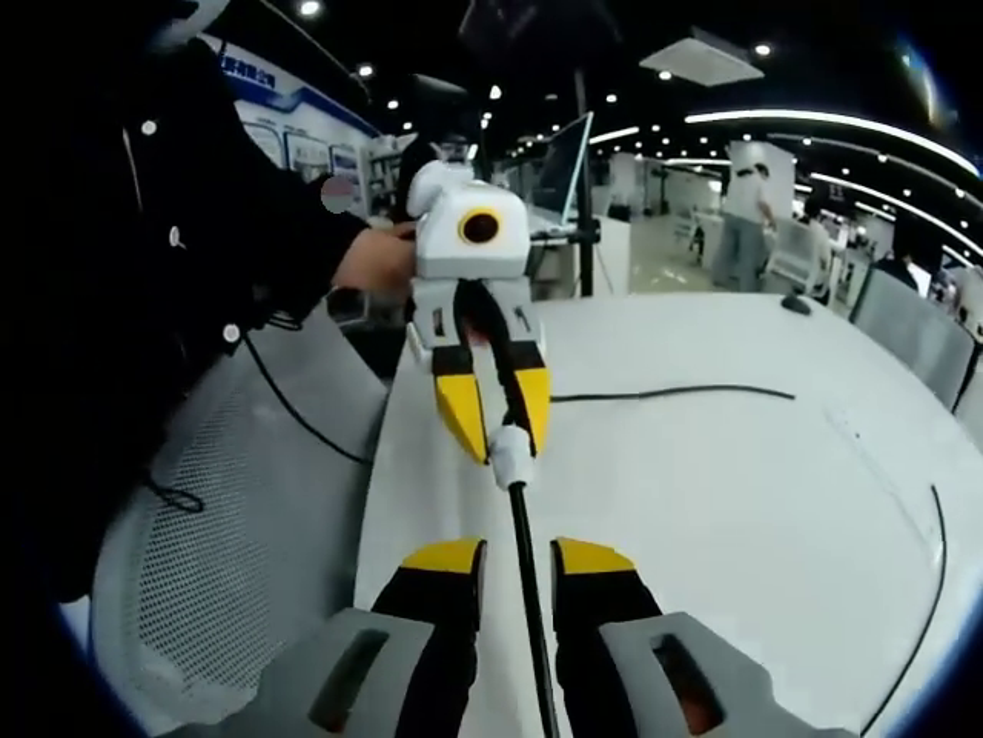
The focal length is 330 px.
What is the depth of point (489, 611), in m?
0.179
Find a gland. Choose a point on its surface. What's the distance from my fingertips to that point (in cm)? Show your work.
Where the fingertips would meet: pixel (512, 530), depth ≈ 12.5 cm
Gland: pixel (507, 452), depth ≈ 16.0 cm
Forward = object depth − fingertip depth = 16.0 − 12.5 = 3.5 cm
Right of the fingertips ≈ -0.2 cm
Down from the fingertips ≈ -2.6 cm
Distance = √(forward² + right² + down²) = √(3.5² + (-0.2)² + (-2.6)²) = 4.4 cm
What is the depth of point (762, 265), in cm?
235.1
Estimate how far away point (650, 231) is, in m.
4.273
